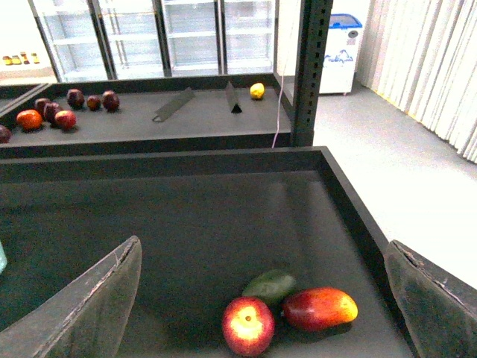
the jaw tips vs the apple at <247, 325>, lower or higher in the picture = higher
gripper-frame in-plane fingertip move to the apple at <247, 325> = 5 millimeters right, 327 millimeters down
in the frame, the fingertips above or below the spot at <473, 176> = below
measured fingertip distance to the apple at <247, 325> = 380 millimeters
